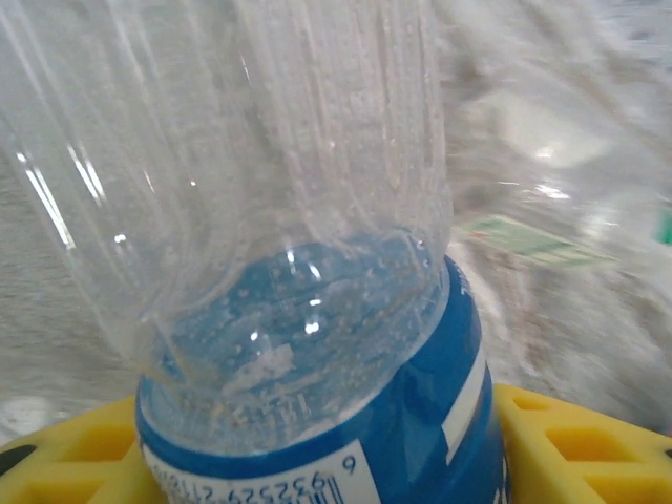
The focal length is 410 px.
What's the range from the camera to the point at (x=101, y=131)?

14.1cm

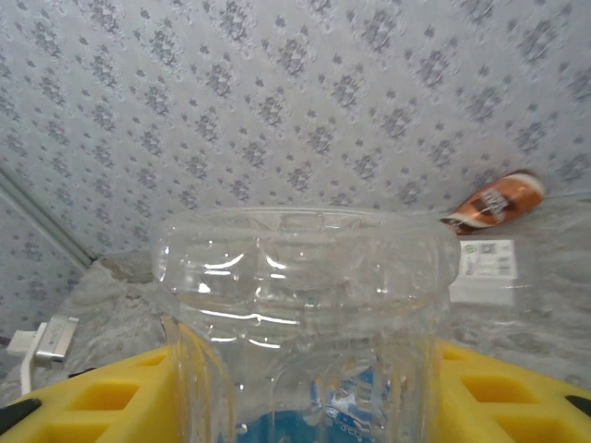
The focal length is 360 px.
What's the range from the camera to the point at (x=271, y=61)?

49.4cm

